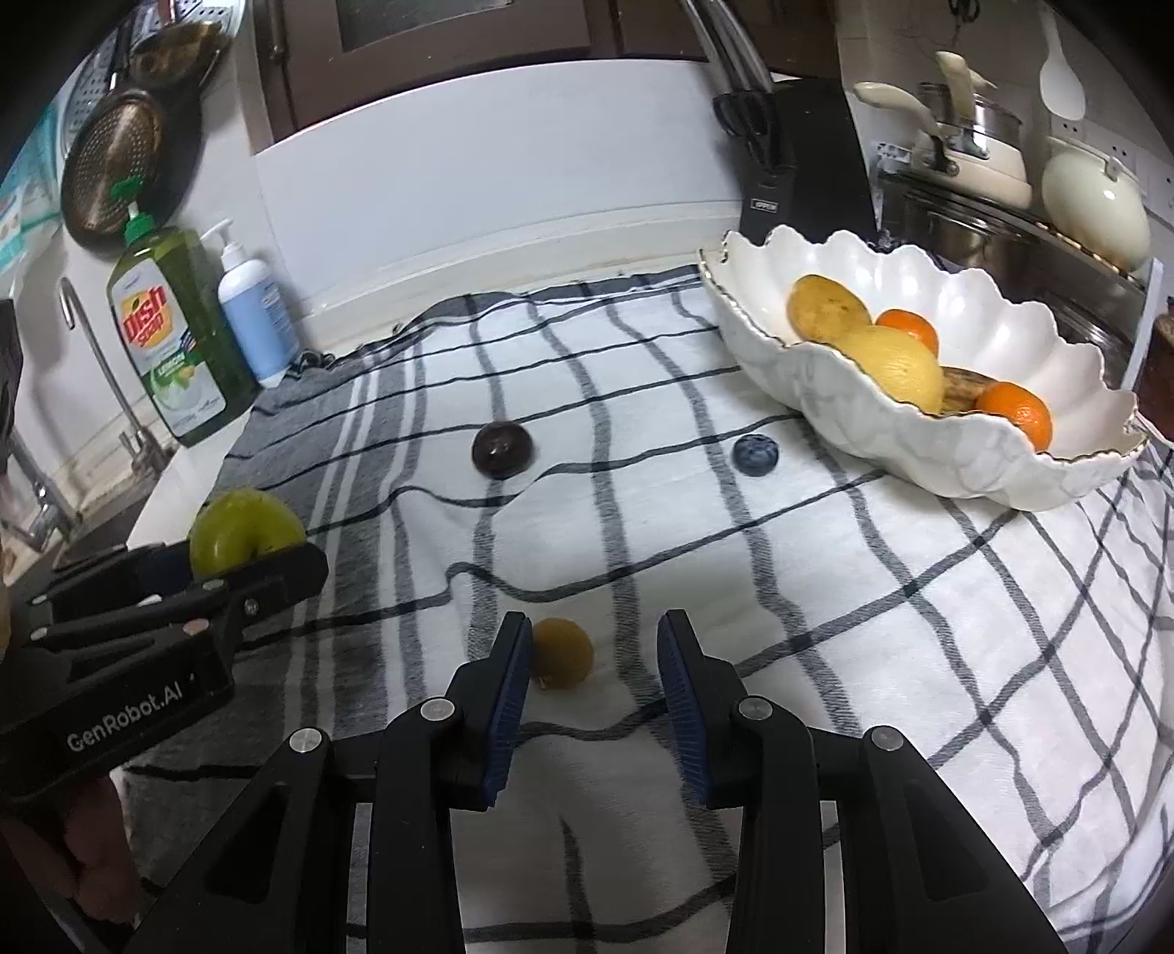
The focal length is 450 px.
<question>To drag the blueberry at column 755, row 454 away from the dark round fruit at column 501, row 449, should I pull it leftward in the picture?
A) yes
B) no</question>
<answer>B)</answer>
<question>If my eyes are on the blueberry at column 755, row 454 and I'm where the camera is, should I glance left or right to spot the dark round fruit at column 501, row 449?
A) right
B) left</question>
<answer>B)</answer>
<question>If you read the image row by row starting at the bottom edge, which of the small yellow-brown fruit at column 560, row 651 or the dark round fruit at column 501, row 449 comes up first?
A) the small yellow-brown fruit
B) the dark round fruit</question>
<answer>A)</answer>
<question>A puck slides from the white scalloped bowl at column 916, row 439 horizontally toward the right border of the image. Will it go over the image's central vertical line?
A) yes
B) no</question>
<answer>B)</answer>
